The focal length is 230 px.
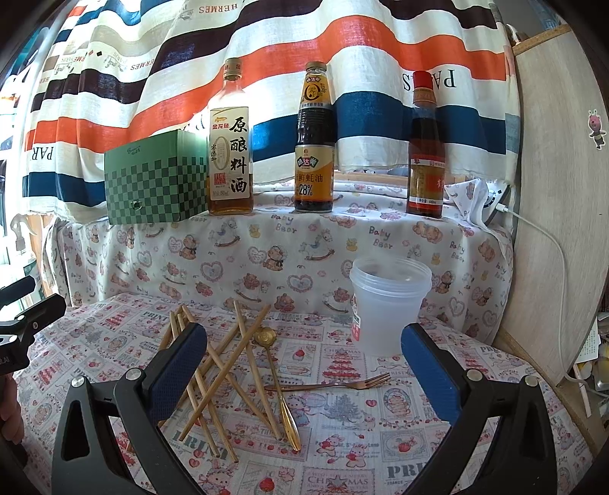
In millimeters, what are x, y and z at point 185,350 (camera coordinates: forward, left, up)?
(80, 48, -38)

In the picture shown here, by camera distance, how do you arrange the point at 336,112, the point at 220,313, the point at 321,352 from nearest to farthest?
the point at 321,352, the point at 336,112, the point at 220,313

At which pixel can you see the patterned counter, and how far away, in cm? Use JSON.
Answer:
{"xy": [343, 427], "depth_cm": 16.3}

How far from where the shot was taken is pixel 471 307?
0.33m

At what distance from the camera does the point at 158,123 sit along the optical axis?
1.133 feet

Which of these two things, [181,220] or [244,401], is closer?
[244,401]

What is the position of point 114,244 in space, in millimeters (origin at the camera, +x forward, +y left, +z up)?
(332, 358, 24)

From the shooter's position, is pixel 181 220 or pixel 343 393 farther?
pixel 181 220

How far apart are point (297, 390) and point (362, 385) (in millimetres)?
66

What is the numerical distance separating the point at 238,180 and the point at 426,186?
284mm

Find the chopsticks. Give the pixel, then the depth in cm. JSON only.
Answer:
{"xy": [222, 376], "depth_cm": 19.7}

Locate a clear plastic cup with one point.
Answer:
(388, 305)

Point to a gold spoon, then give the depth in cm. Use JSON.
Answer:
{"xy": [289, 427], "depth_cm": 15.7}

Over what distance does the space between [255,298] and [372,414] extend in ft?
0.77

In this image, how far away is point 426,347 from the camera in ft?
0.26

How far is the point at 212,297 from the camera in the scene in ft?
1.15

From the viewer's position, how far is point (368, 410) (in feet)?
0.59

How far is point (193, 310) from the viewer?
0.34 meters

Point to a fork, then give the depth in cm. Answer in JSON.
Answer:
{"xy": [335, 384], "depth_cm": 21.2}

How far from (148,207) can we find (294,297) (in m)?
0.27

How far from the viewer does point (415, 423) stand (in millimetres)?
155

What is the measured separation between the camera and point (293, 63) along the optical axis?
28.9cm
